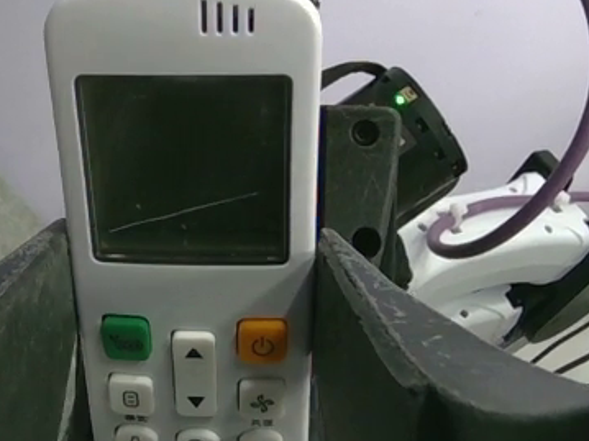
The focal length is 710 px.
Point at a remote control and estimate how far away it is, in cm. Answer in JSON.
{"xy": [182, 51], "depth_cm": 11.9}
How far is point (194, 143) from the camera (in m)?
0.126
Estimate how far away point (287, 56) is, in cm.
12.0
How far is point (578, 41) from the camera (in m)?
0.731
